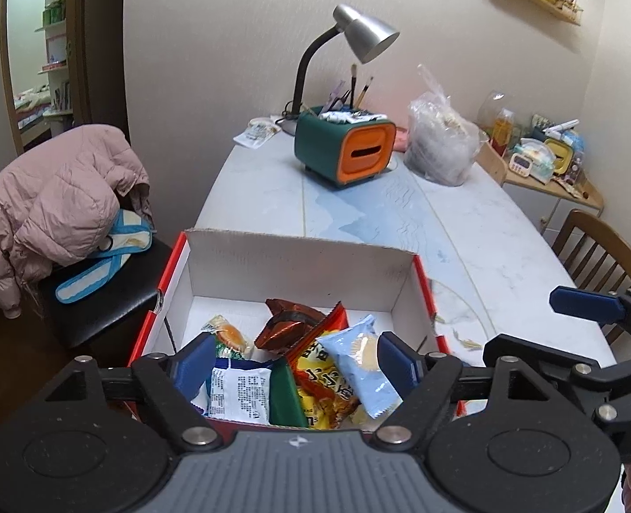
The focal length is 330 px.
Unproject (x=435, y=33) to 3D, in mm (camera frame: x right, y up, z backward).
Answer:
(422, 758, -888)

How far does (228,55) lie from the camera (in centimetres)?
92.7

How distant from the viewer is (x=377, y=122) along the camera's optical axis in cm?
64.9

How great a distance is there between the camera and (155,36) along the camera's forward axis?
2.778 ft

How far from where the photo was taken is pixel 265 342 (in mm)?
337

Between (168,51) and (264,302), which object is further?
(168,51)

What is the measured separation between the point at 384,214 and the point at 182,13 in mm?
928

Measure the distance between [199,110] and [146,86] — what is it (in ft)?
0.74

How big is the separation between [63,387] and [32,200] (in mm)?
922

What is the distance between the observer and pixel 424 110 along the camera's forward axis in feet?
2.46

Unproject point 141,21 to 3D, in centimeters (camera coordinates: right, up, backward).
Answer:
(-57.8, 80.8, -79.9)

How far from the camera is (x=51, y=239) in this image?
65.4cm

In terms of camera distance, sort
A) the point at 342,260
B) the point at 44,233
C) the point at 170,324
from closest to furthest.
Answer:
the point at 170,324, the point at 342,260, the point at 44,233

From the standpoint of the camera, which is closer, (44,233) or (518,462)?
(518,462)

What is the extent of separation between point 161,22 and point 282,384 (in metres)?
1.15

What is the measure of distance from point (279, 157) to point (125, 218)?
0.55 metres

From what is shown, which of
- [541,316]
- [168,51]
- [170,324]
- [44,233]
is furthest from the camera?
[168,51]

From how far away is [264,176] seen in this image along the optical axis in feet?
2.31

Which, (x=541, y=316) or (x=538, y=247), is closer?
(x=541, y=316)

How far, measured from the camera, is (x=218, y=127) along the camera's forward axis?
109.0 centimetres

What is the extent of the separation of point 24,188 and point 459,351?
106.1cm

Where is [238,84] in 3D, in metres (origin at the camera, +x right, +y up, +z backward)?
(-0.255, 0.583, -0.993)

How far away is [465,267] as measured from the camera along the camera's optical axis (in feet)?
1.83
